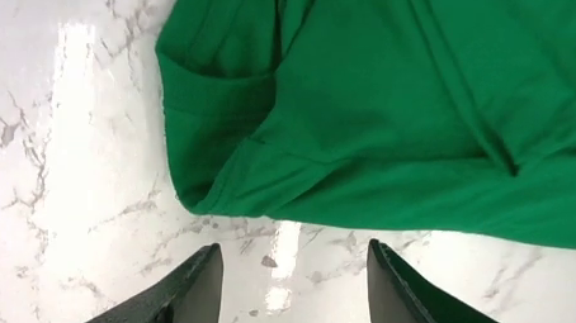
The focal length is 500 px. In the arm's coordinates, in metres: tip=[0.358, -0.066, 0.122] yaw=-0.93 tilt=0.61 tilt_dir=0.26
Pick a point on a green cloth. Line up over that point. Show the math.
Green cloth: pixel (435, 57)
Spot straight below the gripper: (250, 180)
Offset right in the picture ≈ 0.099 m
Offset up in the picture ≈ 0.049 m
Picture right, in the arm's axes = (cos(yaw), sin(yaw)) = (cos(-0.93), sin(-0.93)) = (0.598, -0.802)
Picture up, in the arm's axes = (-sin(yaw), cos(yaw)) = (0.802, 0.598)
Move = offset right × picture right + offset up × picture up = 0.099 × (0.598, -0.802) + 0.049 × (0.802, 0.598) = (0.099, -0.050) m
New position = tip + move = (0.358, -0.066) + (0.099, -0.050) = (0.457, -0.116) m
Distance to move = √(0.099² + (-0.050)²) = 0.111 m
Lined up before the move (within 0.02 m)? 0.111 ≥ 0.02, so no
